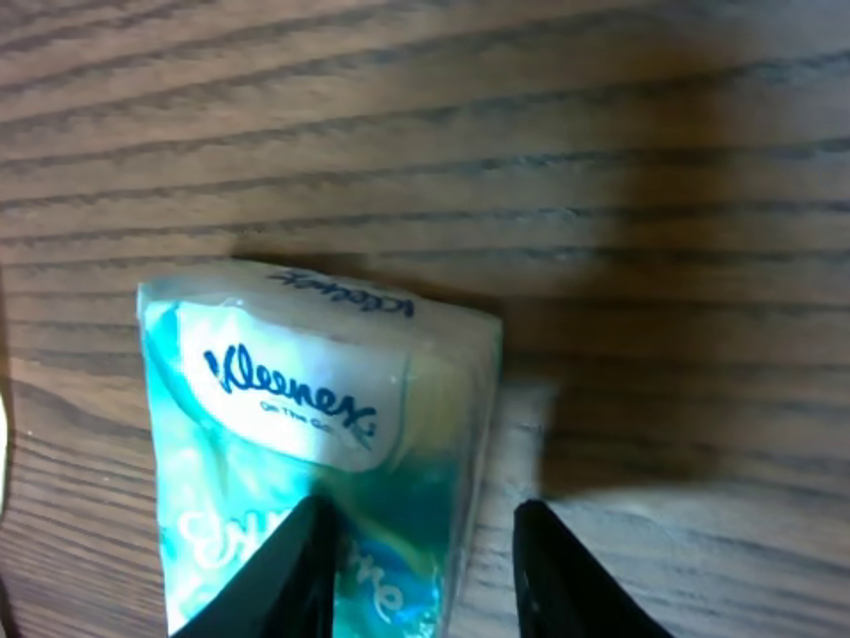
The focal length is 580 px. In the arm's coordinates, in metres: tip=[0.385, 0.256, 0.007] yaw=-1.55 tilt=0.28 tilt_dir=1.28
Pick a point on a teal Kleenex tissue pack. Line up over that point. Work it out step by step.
Teal Kleenex tissue pack: pixel (314, 451)
Going straight down, the gripper lands at: (439, 527)
Gap right in the picture ≈ -0.017 m
Gap up in the picture ≈ 0.018 m
Picture right, in the arm's axes = (cos(yaw), sin(yaw)) = (cos(-1.55), sin(-1.55)) = (0.021, -1.000)
Picture up, in the arm's axes = (-sin(yaw), cos(yaw)) = (1.000, 0.021)
Move = gap right · picture right + gap up · picture up = -0.017 · (0.021, -1.000) + 0.018 · (1.000, 0.021) = (0.018, 0.017) m
New position = tip + move = (0.385, 0.256) + (0.018, 0.017) = (0.403, 0.273) m
Length of the move = √(0.018² + 0.017²) = 0.025 m
Lined up already (within 0.02 m)? 0.025 ≥ 0.02, so no
